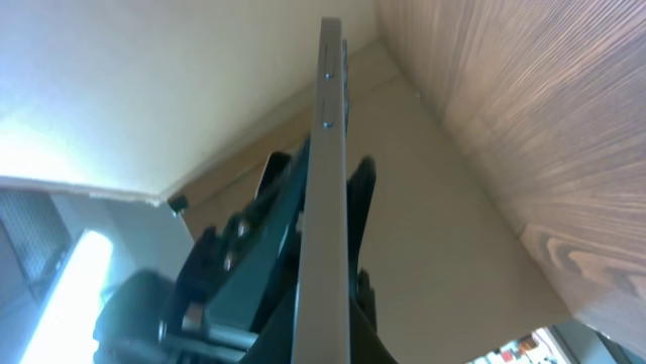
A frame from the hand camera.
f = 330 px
What distance separates point (435, 174) from the camera (centimetres)? A rough figure will do. Number only. Answer: 79
What is the distance between the camera and point (538, 18) (centimetres)? A rough figure will do. Number only. Answer: 29
Measure how far point (116, 171) and point (552, 23) are from each other. Measure in centimetres. A rough figure will do. Number only. Answer: 83
What's the distance between point (467, 69) and point (530, 144) (centimetres)? A rough figure will do. Number only. Answer: 14
